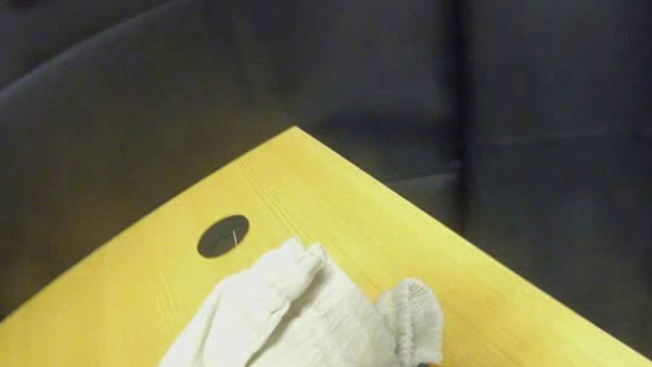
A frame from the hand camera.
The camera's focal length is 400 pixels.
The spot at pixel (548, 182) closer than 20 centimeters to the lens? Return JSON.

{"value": false}

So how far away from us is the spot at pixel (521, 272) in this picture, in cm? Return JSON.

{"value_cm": 45.1}

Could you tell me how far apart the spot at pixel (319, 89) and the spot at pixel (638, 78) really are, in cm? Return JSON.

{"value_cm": 36.5}

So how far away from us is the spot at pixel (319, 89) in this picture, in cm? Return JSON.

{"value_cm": 42.8}

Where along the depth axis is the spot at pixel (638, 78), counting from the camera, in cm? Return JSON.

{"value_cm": 31.5}

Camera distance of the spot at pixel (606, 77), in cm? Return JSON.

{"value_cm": 33.6}

